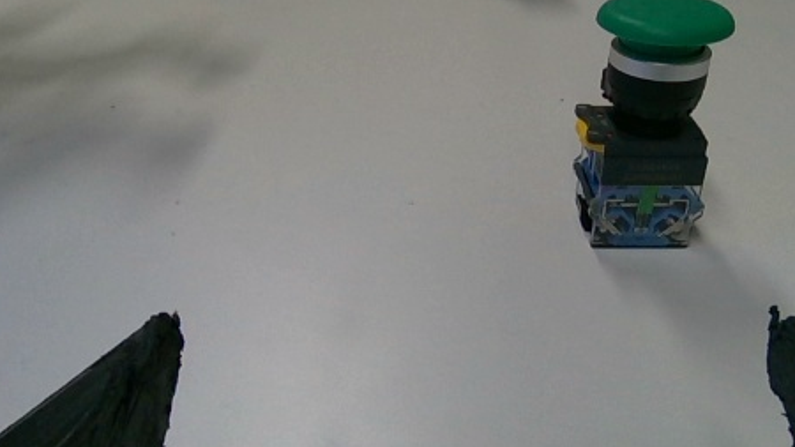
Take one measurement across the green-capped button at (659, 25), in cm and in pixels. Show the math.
Physical size ≈ 3.8 cm
Endpoints: (601, 25), (734, 25)
Size in the image = 734 - 601 = 133 px
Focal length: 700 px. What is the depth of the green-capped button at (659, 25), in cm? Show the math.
Depth = focal length * physical size / size in the image = 700 * 3.8 / 133 = 20.0 cm
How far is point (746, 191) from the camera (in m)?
0.270
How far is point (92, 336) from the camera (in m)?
0.205
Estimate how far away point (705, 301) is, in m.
0.218
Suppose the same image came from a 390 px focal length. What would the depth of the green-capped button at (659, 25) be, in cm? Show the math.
Depth = focal length * physical size / size in the image = 390 * 3.8 / 133 = 11.1 cm
